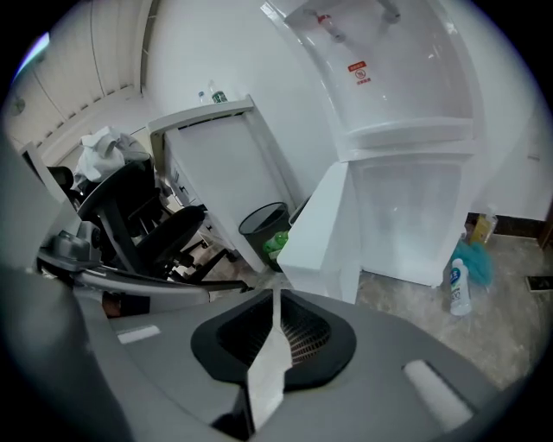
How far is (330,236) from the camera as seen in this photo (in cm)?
10.1

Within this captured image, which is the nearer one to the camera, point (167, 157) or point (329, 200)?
point (329, 200)

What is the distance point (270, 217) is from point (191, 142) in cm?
52.1

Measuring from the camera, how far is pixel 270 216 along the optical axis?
2.380ft

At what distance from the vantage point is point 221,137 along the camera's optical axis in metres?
0.49

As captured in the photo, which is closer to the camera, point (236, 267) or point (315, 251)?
point (315, 251)

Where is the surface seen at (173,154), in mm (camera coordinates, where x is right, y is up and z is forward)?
(-386, 253, 376)

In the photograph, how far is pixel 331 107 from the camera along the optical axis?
0.19 m

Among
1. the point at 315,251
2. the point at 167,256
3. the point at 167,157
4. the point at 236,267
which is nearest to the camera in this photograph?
the point at 315,251

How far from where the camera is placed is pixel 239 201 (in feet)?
1.94

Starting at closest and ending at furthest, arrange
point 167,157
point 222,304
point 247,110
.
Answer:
point 222,304 < point 167,157 < point 247,110

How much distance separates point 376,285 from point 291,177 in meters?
0.62

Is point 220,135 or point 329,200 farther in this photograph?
point 220,135

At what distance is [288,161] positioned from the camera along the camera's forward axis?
64.0 cm

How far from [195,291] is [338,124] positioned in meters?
0.33

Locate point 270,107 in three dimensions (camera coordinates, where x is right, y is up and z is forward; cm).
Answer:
(-3.4, 53.4, 48.6)

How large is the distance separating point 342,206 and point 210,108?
0.61m

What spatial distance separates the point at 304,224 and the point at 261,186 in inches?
22.92

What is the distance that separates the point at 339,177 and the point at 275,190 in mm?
565

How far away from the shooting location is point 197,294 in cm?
9.7

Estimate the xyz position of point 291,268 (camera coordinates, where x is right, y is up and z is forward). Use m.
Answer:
(0.011, -0.034, 0.094)

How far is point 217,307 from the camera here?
2.67 inches

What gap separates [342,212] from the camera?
5.75 inches
